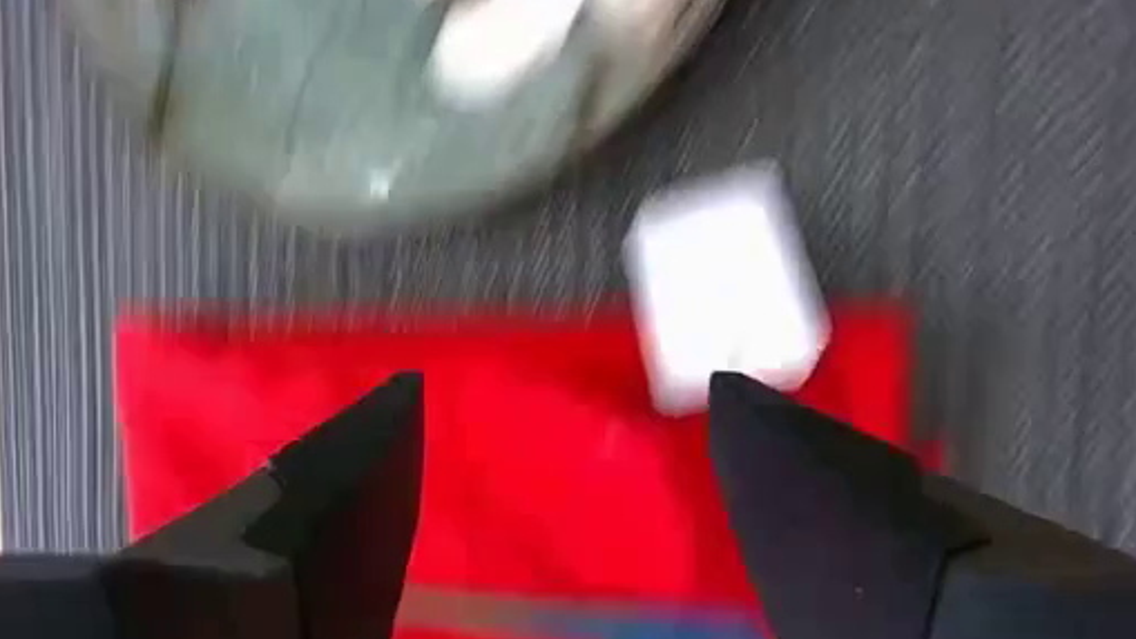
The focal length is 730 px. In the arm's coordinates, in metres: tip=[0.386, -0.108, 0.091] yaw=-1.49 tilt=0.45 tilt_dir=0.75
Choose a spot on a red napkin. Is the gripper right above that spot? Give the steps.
Red napkin: at (572, 512)
Spot straight below the gripper: (631, 352)
Error right in the image ~ -0.017 m
Error up in the image ~ -0.043 m
Image right, in the arm's axes = (cos(yaw), sin(yaw)) = (cos(-1.49), sin(-1.49)) = (0.081, -0.997)
Image up, in the arm's axes = (-sin(yaw), cos(yaw)) = (0.997, 0.081)
Move = error right * image right + error up * image up = -0.017 * (0.081, -0.997) + (-0.043) * (0.997, 0.081) = (-0.044, 0.013) m
Goal = tip + move = (0.386, -0.108) + (-0.044, 0.013) = (0.342, -0.095) m
Distance to move = sqrt((-0.044)**2 + 0.013**2) = 0.046 m
Lined up (within 0.02 m)? 0.046 >= 0.02, so no
